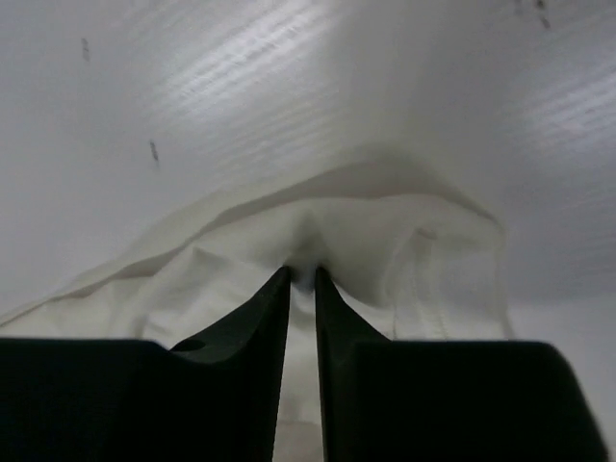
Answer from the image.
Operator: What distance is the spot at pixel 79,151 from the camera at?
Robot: Estimated at 5.4 inches.
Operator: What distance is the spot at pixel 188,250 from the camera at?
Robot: Estimated at 5.9 inches.
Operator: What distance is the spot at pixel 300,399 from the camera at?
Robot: Estimated at 7.7 inches.
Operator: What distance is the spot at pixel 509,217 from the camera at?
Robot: Estimated at 4.5 inches.
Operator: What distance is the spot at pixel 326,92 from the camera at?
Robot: Estimated at 4.1 inches.
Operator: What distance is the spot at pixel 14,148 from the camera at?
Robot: Estimated at 5.6 inches.
